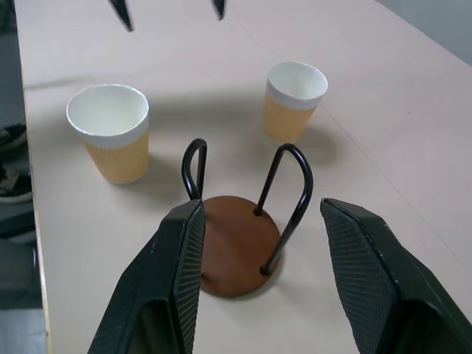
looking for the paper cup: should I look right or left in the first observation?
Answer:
Left.
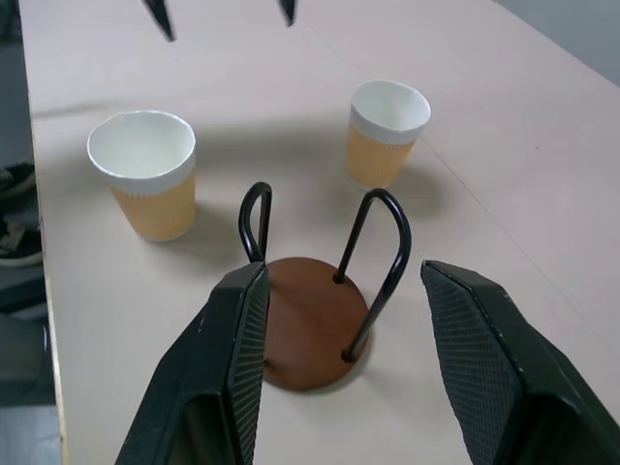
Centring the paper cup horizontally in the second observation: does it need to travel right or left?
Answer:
Right.
